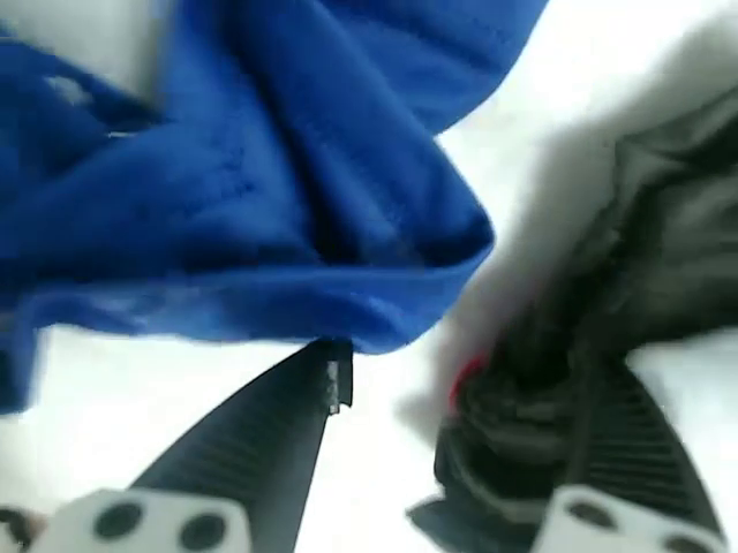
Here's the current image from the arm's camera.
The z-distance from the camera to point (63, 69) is thirteen centimetres.
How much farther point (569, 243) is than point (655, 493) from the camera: seven centimetres.
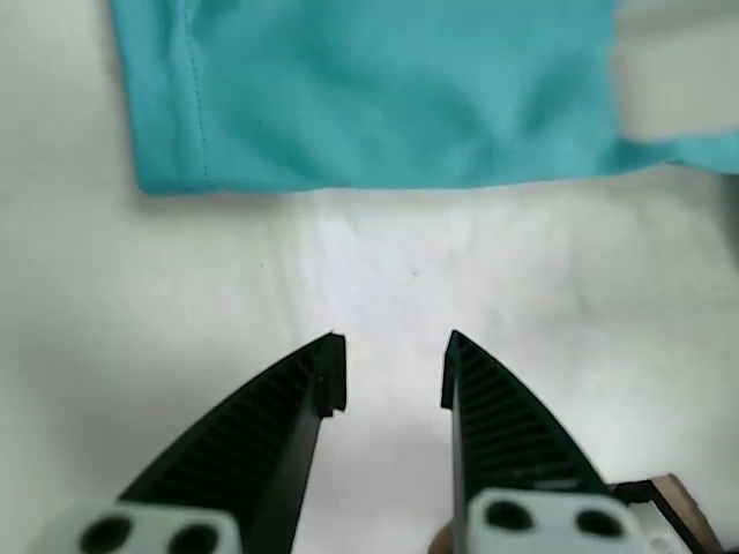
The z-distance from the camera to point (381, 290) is nineteen centimetres.
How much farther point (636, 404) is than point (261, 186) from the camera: five centimetres.
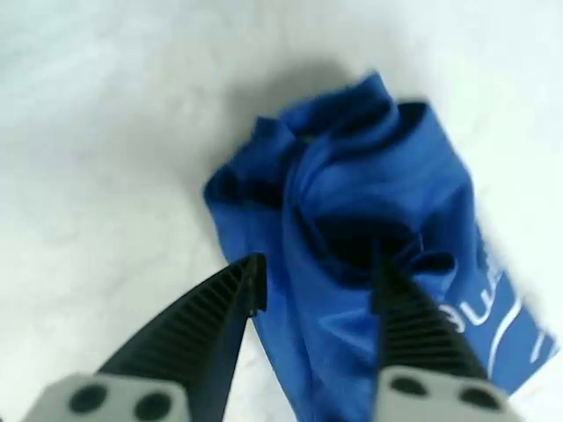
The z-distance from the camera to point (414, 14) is seventeen centimetres.
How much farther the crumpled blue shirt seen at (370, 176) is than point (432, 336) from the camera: five centimetres.
